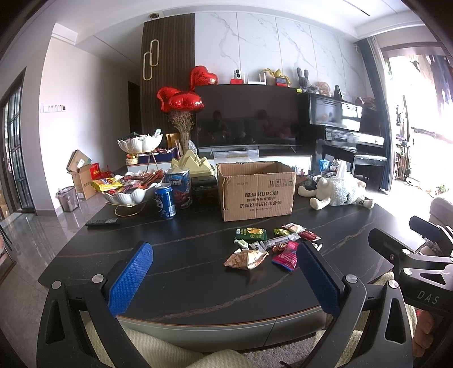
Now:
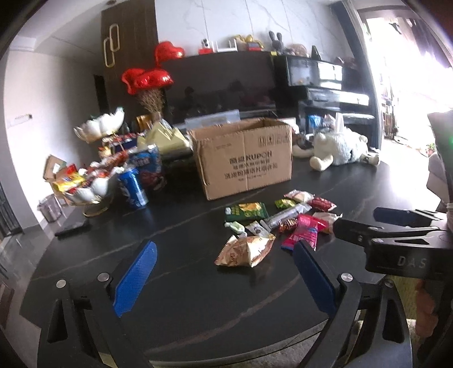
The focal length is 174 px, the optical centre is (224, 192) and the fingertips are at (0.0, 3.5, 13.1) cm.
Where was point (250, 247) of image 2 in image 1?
[249, 255]
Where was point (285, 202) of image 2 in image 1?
[282, 231]
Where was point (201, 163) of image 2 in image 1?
[224, 194]
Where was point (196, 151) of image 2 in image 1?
[221, 183]
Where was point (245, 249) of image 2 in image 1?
[246, 257]
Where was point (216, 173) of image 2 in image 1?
[233, 202]
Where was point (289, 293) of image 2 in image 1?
[271, 291]
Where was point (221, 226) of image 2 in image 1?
[231, 241]
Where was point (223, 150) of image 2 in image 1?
[241, 186]
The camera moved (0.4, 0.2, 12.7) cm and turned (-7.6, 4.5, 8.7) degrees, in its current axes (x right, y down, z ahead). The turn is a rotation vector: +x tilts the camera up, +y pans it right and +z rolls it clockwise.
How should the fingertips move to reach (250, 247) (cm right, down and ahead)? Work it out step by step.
Same point in image 1: (249, 255)
Lens distortion: too large to triangulate
Depth by eye ≈ 22.9 cm
Right of the camera ≈ 3.5 cm
Down from the camera ≈ 7.5 cm
Offset = (right, down, depth) - fingertips = (3.5, 7.5, 22.9) - (0.0, 3.5, 13.1) = (3.5, 4.0, 9.8) cm
Would the fingertips close on that exact spot? no
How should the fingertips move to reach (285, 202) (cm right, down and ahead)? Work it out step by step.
Same point in image 1: (282, 231)
Lens distortion: small
Without the rotation = (282, 231) rotated by (7.6, -4.5, -8.7) degrees = (270, 199)
Parallax in x = 270 - 285 = -15 px
Pixels from centre = 270 - 224 = 46 px
Depth = (focal length * move right - pixels from centre * move ahead) / parallax = (174 * 0.4 - 46 * 12.7) / (-15) = (69.6 - 584.2) / (-15) = -514.6 / (-15) = 34.3 cm
Right of the camera ≈ 12.6 cm
Down from the camera ≈ 2.0 cm
Offset = (right, down, depth) - fingertips = (12.6, 2.0, 34.3) - (0.0, 3.5, 13.1) = (12.6, -1.5, 21.2) cm
Would the fingertips close on that exact spot? no
